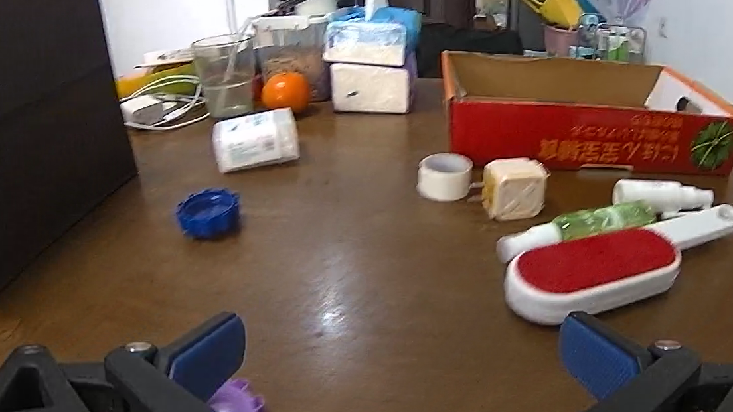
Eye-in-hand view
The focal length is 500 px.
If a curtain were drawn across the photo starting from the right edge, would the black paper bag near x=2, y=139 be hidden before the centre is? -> no
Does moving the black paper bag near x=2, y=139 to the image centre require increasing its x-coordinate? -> yes
